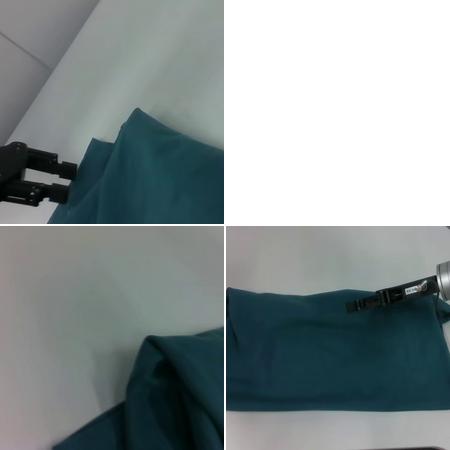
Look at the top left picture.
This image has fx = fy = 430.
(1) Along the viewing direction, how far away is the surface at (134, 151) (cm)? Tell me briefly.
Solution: Roughly 42.5 cm from the viewpoint.
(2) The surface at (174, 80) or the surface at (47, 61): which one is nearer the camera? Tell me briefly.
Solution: The surface at (174, 80) is closer.
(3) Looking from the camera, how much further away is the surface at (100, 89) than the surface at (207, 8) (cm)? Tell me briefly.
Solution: I'd say 9.7 cm.
